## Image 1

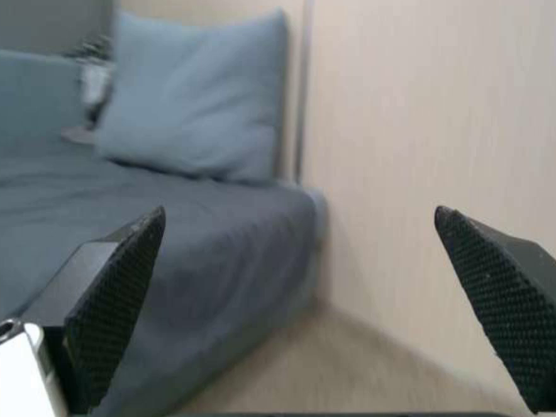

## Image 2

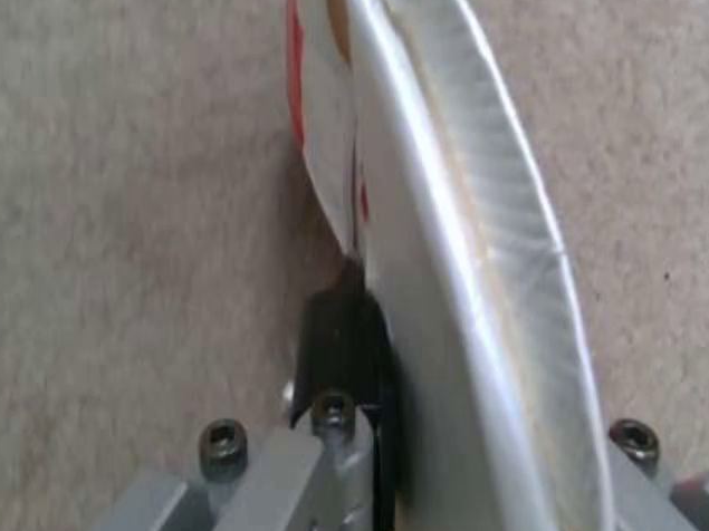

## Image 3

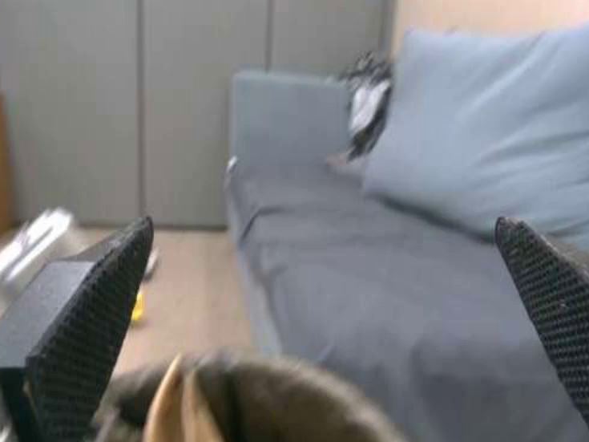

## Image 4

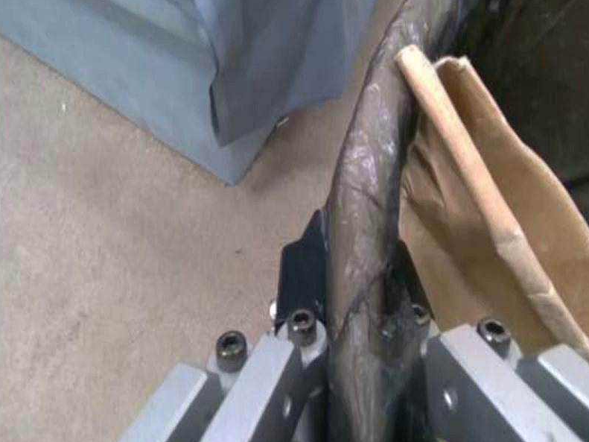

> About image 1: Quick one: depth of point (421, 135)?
Approximately 75.5 centimetres
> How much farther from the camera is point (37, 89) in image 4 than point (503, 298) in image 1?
41.8 centimetres
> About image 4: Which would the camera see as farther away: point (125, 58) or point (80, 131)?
Point (80, 131)
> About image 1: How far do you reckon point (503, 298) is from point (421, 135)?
Approximately 74.1 centimetres
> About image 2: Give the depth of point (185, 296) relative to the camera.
Approximately 14.0 centimetres
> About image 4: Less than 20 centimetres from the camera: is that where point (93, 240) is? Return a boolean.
False
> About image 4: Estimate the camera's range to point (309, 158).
Approximately 50.1 centimetres
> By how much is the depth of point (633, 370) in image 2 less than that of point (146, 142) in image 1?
86.0 centimetres
